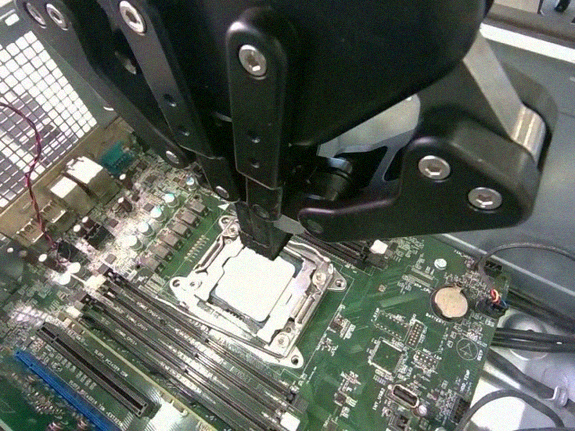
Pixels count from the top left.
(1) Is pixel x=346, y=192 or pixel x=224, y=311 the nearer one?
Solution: Pixel x=346, y=192.
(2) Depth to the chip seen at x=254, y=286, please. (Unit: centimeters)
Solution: Approximately 23.2 centimeters.
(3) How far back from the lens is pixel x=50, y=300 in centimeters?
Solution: Approximately 24.3 centimeters.
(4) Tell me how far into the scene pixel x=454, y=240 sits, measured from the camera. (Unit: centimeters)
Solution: Approximately 24.6 centimeters.
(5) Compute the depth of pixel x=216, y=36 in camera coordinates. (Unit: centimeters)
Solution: Approximately 7.1 centimeters.
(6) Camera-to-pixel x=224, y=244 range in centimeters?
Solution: Approximately 25.2 centimeters.
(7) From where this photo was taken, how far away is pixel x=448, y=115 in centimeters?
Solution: Approximately 7.0 centimeters.
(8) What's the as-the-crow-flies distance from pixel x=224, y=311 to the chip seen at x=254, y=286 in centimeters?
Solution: Approximately 2.5 centimeters.
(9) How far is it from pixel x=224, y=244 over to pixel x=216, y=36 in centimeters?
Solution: Approximately 19.2 centimeters.
